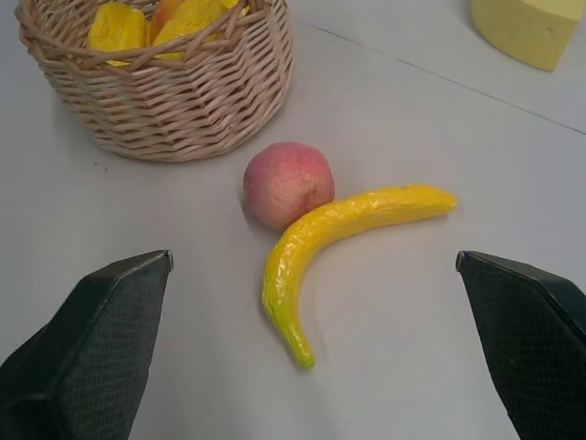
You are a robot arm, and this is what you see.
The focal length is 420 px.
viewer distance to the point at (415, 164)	30.8cm
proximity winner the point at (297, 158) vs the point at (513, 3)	The point at (297, 158)
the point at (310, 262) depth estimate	25.3cm
